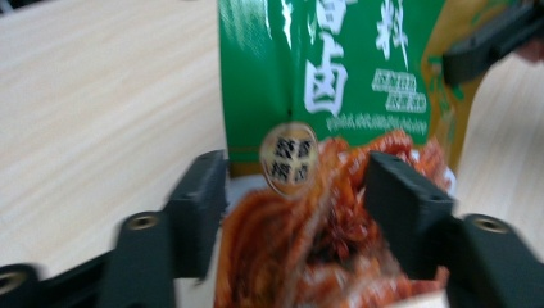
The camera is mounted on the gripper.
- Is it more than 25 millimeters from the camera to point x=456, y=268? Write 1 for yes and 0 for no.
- 1
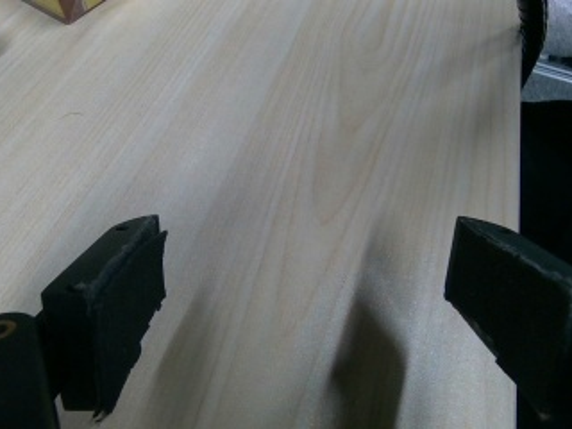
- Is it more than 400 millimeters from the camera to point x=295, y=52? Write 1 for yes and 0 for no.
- 0
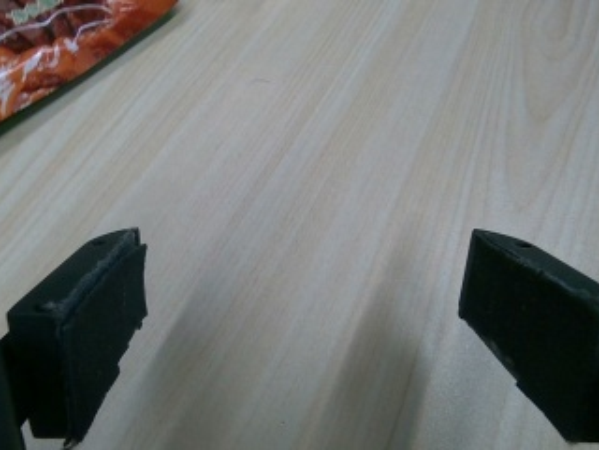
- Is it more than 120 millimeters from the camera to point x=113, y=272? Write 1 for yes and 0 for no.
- 0
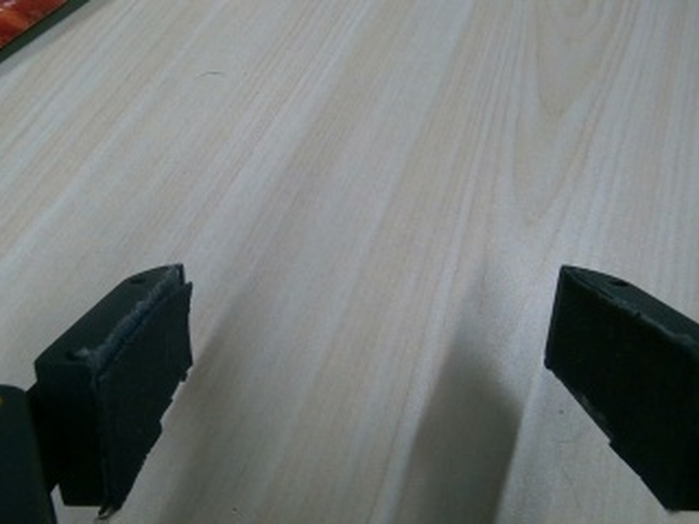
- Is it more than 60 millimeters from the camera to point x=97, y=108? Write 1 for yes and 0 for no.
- 1
